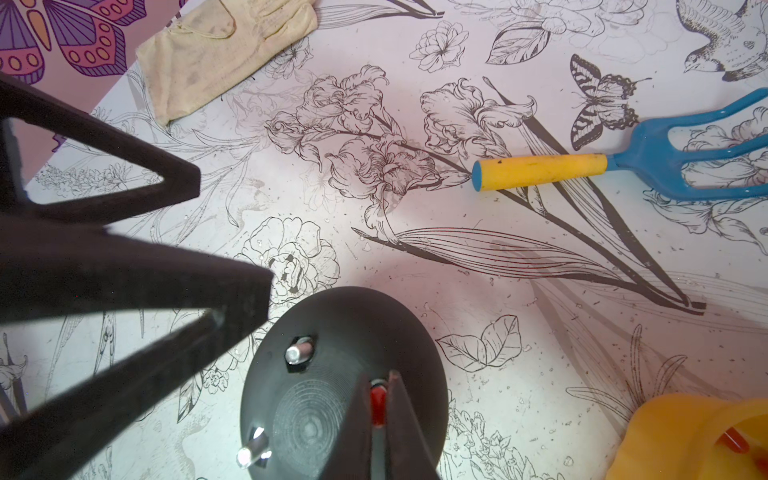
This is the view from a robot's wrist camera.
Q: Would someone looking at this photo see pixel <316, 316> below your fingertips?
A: no
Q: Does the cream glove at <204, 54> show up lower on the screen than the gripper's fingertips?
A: no
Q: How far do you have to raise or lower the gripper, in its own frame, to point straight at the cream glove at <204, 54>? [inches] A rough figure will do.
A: up 5
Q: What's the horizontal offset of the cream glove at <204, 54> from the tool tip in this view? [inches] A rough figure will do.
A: left 9
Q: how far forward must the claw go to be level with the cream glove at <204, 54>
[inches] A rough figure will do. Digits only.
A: 13
